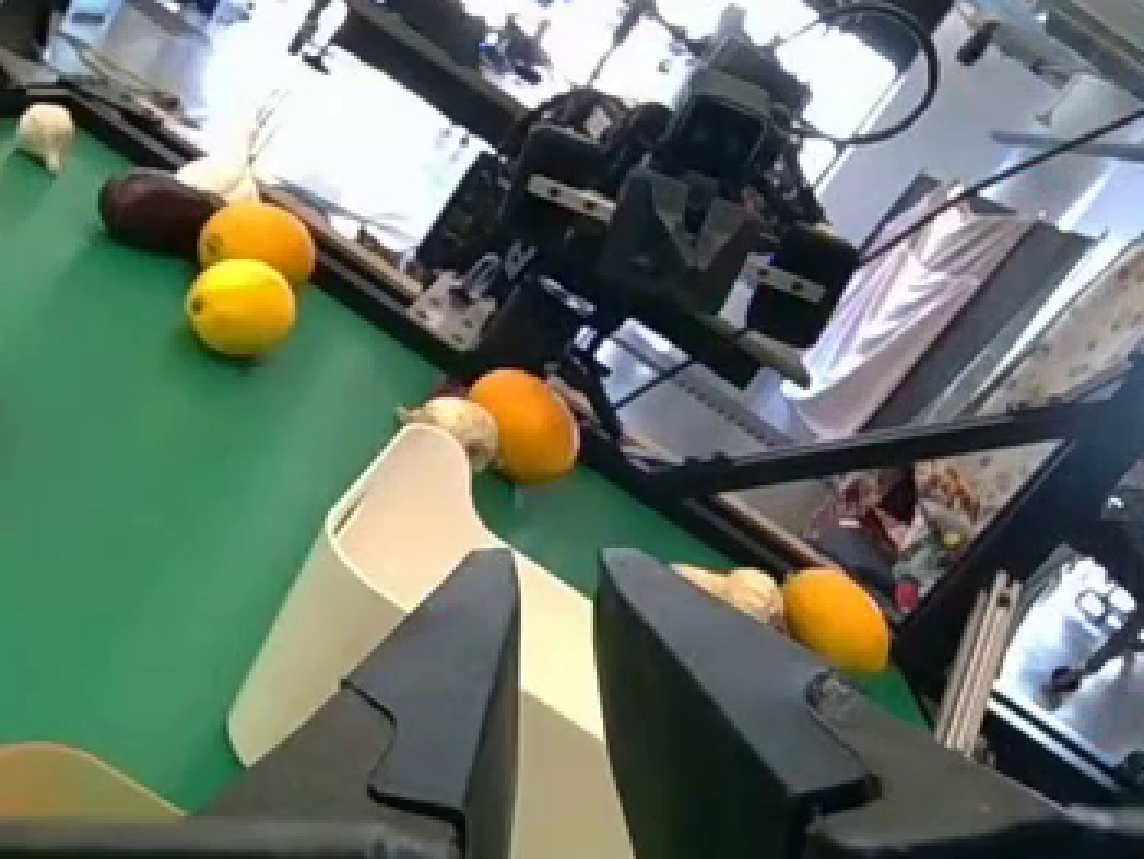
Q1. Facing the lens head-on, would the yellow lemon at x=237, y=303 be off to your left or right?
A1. Right.

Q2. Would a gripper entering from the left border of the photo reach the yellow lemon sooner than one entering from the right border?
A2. Yes.

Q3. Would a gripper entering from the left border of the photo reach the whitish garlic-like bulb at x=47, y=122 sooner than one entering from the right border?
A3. Yes.

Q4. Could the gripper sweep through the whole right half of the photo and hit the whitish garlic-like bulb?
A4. No.

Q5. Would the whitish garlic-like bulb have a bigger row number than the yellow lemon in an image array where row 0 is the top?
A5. No.

